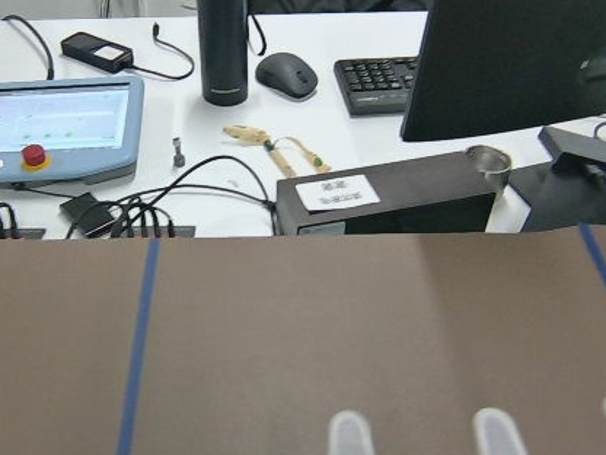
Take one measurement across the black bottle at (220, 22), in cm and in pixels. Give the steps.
Physical size ≈ 6.5 cm
Edge pixels: (198, 22), (246, 22)
Size in pixels = 246 - 198 = 48 px
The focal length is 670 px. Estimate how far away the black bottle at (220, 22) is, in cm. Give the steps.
Distance = focal length · physical size / size in pixels = 670 · 6.5 / 48 = 90.7 cm
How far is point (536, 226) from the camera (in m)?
0.72
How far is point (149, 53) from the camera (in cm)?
112.1
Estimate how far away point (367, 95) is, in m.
0.97
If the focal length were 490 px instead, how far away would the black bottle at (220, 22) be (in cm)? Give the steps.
Distance = focal length · physical size / size in pixels = 490 · 6.5 / 48 = 66.4 cm
